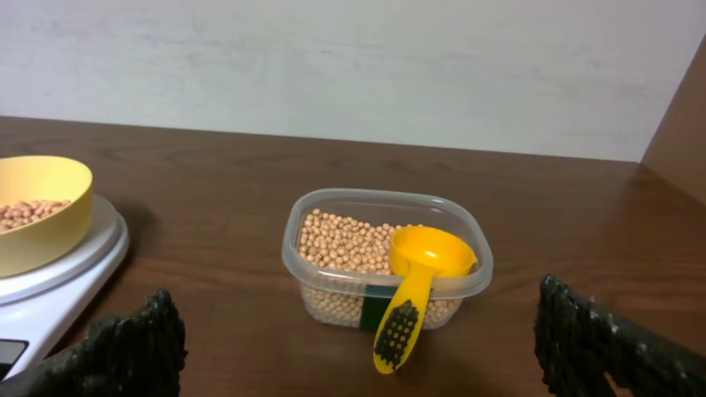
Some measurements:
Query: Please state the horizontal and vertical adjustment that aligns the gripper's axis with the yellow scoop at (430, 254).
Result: Right 6.6 cm, down 9.6 cm.
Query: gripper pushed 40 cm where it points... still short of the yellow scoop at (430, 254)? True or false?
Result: False.
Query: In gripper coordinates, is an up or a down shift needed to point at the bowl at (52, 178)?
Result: Down.
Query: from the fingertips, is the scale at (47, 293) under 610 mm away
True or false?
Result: True.
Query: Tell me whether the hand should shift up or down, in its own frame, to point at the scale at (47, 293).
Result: Down.
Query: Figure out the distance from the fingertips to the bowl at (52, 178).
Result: Roughly 34.7 cm.
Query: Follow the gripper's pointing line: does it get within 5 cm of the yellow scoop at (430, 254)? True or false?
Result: False.
